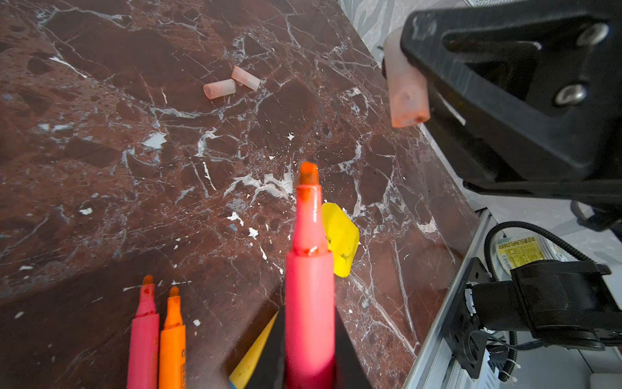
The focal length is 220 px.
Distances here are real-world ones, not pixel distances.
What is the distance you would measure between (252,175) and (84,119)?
0.148 metres

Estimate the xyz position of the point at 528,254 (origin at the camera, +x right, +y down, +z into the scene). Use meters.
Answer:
(0.446, 0.117, 0.445)

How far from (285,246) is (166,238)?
0.358 ft

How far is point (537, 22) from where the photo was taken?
81 millimetres

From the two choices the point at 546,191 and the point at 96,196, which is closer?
the point at 546,191

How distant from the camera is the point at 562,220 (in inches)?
19.45

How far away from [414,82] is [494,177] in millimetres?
64

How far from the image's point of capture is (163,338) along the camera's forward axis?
0.494 ft

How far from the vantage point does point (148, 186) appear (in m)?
0.191

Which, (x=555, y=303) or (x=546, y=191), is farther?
(x=555, y=303)

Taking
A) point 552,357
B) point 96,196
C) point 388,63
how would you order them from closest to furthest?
point 388,63
point 96,196
point 552,357

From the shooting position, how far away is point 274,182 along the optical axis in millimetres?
262

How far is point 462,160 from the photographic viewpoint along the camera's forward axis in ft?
0.372

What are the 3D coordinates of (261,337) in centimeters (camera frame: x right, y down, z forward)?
(-3.8, 10.6, 17.3)

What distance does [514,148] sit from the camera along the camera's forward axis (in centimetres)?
8.4

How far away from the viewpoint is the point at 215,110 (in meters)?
0.259

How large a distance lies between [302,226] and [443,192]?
1.691ft

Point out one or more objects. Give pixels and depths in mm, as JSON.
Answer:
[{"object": "pen", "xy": [309, 269], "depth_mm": 62}, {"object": "cap", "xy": [405, 91], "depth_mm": 91}]
